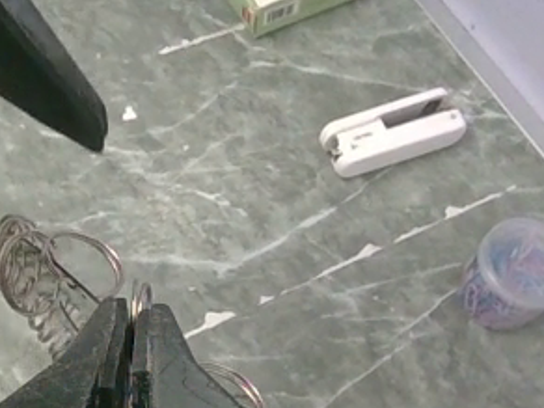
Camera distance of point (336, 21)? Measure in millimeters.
634 mm.
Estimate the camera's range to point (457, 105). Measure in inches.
23.8 in.
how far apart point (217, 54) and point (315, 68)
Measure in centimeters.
8.1 cm.
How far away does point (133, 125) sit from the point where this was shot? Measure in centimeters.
55.9 cm.
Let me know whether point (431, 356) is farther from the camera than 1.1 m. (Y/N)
N.
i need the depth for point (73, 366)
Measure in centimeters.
10.1 cm.
